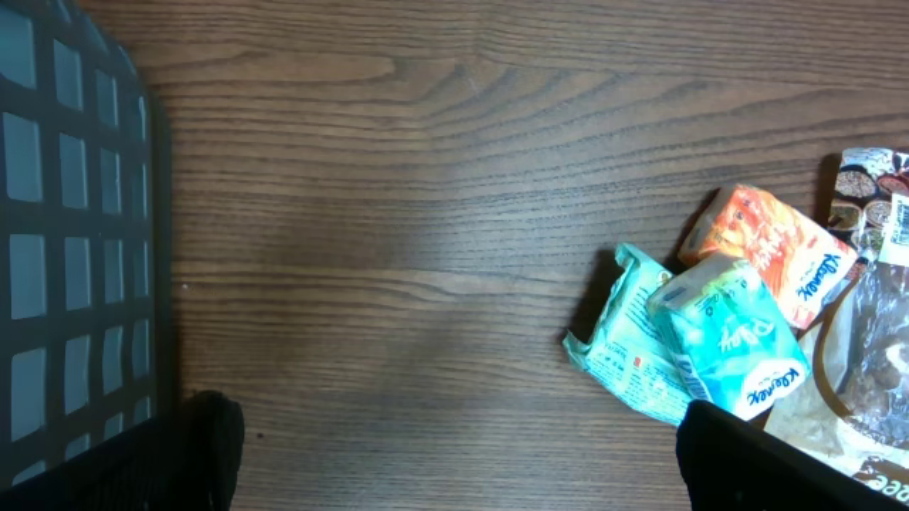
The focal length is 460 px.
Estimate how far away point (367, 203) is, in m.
0.266
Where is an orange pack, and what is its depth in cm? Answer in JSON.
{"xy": [749, 227], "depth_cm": 25.1}
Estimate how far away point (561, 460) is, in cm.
27.2
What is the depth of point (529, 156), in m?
0.270
